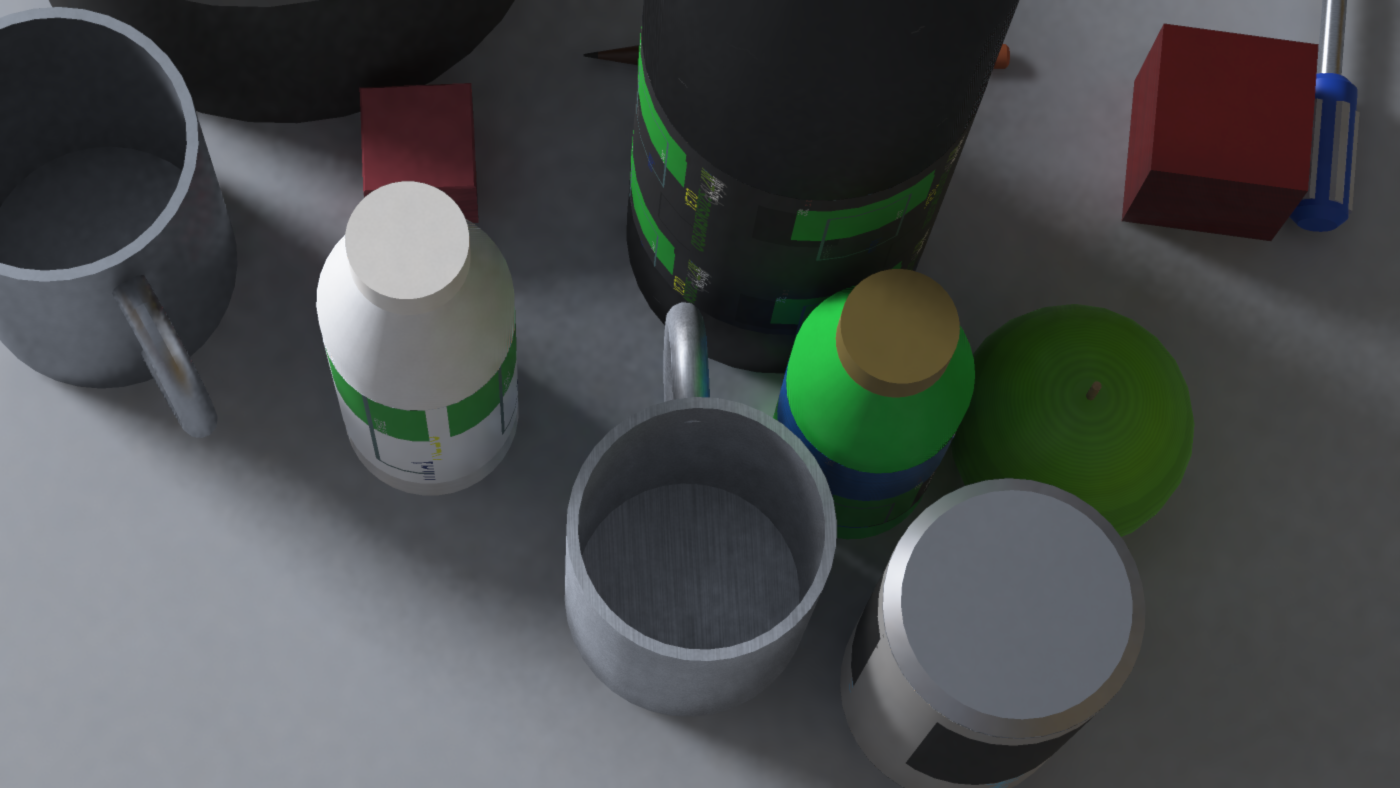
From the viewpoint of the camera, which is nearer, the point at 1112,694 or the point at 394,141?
the point at 1112,694

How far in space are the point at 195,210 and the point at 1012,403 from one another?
8.97 inches

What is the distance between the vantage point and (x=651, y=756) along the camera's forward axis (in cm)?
85.3

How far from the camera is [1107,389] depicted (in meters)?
0.822

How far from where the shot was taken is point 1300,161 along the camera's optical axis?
86.2cm

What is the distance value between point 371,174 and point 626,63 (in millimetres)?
92

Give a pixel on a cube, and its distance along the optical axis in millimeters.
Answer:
(421, 140), 865 millimeters

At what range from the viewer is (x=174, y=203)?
782 mm

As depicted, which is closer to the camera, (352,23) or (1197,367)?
(352,23)

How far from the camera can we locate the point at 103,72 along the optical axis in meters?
0.831

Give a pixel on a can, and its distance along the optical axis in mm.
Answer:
(991, 636), 742 mm

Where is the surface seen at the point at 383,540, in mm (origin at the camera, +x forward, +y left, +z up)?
(866, 91, -42)

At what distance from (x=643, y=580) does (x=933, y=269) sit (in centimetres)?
13.0

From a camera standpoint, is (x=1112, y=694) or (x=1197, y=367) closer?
(x=1112, y=694)

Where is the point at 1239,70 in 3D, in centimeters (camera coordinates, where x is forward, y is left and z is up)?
(86.8, -15.6, 9.4)

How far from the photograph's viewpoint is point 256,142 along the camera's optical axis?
2.940 ft

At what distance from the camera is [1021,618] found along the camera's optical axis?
2.440 ft

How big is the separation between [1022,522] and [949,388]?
4.4 cm

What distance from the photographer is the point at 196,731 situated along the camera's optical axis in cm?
84.8
